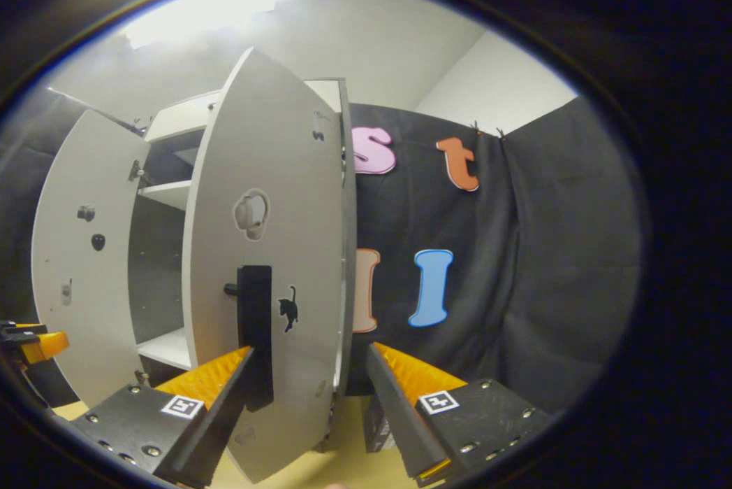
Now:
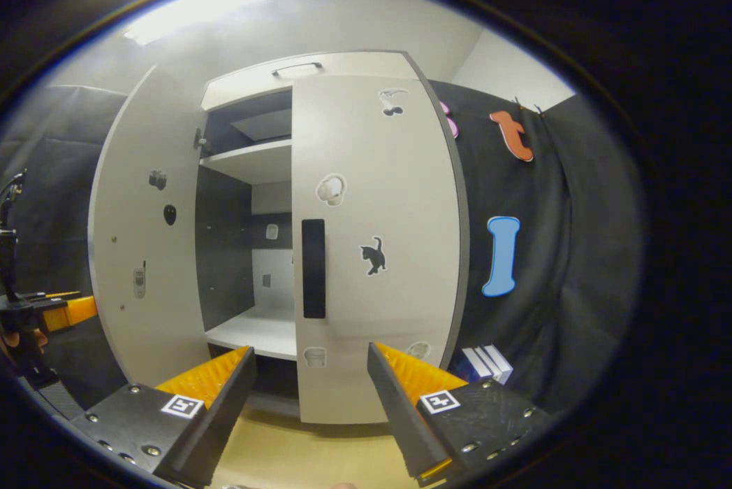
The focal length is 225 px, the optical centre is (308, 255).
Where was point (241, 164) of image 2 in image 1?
[175, 195]
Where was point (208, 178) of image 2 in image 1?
[145, 207]
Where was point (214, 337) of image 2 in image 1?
[145, 350]
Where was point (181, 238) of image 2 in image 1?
[112, 261]
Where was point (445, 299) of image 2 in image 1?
[330, 335]
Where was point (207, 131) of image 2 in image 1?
[148, 162]
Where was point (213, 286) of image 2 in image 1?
[143, 305]
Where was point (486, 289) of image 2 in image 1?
[413, 320]
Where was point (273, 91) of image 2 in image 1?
[204, 128]
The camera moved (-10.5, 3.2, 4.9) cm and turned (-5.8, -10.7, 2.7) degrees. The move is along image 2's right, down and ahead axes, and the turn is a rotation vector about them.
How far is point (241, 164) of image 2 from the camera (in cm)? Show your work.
In image 1: (175, 195)
Lens distortion: too large to triangulate
Estimated depth ≈ 46.2 cm
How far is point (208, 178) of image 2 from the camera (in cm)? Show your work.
In image 1: (145, 207)
Lens distortion: too large to triangulate
Estimated depth ≈ 46.1 cm
